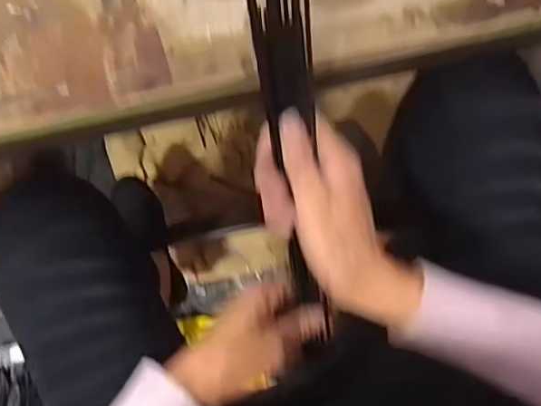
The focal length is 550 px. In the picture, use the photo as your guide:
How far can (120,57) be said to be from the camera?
37.3cm

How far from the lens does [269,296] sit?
421 mm

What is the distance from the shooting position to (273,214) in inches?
14.69

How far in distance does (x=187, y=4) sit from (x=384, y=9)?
5.54 inches

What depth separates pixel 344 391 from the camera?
50.4 cm

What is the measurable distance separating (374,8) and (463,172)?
0.515ft

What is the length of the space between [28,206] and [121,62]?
14.1 centimetres

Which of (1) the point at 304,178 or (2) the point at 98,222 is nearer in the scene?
(1) the point at 304,178

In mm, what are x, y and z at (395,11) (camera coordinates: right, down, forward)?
(88, -136, 380)

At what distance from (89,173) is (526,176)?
2.864 feet

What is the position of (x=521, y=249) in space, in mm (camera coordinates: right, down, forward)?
(196, 35, 435)

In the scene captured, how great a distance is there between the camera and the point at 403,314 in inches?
13.85

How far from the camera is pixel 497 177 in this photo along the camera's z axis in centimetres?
43.9

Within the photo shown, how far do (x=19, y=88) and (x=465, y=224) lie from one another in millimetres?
356

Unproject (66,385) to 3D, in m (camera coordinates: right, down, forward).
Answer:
(-0.154, 0.136, 0.414)

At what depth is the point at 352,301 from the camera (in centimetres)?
35.1

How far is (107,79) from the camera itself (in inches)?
14.48

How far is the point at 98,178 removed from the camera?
3.563ft

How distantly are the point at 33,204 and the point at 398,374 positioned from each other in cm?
33.9
